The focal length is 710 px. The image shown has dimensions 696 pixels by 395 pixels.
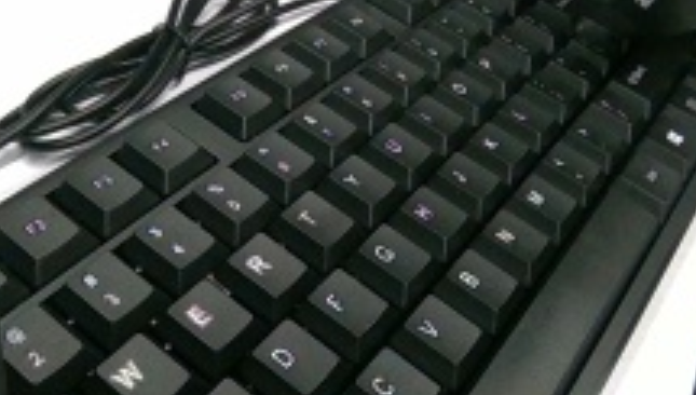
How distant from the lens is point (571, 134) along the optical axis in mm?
217

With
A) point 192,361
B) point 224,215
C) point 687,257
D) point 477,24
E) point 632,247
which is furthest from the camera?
point 477,24

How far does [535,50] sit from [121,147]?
0.470ft

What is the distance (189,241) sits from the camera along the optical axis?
0.15 m

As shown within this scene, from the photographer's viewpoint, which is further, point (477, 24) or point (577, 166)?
point (477, 24)

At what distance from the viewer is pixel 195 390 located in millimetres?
132

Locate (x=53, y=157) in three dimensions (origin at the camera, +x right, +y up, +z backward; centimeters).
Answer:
(-8.1, 1.1, -19.0)

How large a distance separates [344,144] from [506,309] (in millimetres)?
60

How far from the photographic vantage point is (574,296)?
173mm

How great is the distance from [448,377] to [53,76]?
15.0cm

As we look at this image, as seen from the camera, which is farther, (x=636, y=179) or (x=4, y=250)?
(x=636, y=179)

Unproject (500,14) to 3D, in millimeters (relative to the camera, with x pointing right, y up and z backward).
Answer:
(51, 62, -254)

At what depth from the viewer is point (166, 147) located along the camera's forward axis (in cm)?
17.1

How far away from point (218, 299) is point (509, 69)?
13.3 centimetres

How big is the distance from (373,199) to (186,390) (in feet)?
0.23

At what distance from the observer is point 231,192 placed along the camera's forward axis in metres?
0.17

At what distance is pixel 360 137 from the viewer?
0.20 m

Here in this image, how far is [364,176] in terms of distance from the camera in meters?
0.18

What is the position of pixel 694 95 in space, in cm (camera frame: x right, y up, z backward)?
(11.5, 3.3, -25.1)

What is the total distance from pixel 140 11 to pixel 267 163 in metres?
0.11

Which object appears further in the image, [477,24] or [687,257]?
[477,24]

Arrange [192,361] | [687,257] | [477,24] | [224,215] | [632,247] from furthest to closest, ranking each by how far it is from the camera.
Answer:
[477,24], [687,257], [632,247], [224,215], [192,361]

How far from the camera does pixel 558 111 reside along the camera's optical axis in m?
0.22
